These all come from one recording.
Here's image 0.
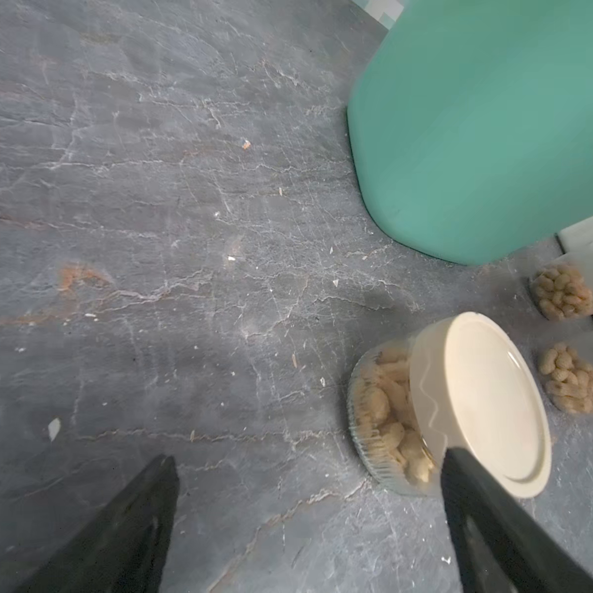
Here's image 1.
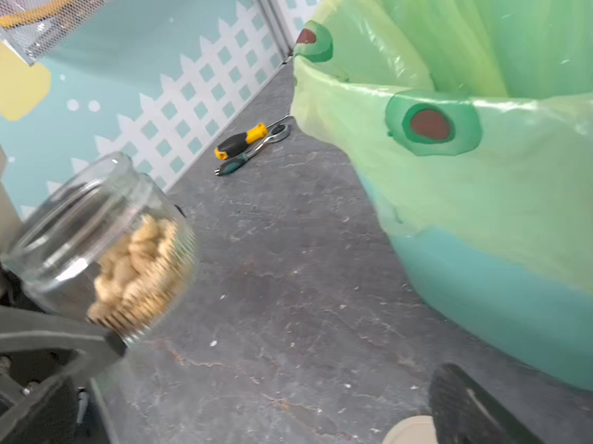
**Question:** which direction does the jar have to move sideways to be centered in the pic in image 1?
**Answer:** right

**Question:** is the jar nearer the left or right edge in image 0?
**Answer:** right

